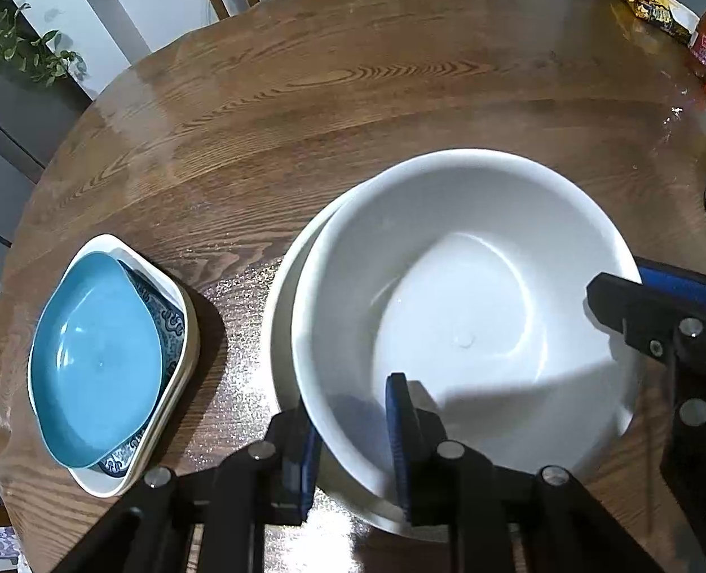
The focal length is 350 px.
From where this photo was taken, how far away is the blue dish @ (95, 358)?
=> 174 millimeters
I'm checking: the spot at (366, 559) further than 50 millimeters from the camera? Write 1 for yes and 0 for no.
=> 1
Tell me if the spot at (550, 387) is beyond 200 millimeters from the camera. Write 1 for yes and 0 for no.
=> 0
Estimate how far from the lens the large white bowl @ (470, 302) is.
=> 131 millimeters
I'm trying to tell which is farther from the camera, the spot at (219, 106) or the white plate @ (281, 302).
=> the spot at (219, 106)
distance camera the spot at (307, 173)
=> 210 millimeters
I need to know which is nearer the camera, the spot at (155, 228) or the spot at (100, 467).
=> the spot at (100, 467)
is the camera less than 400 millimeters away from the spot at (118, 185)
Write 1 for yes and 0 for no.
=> 1
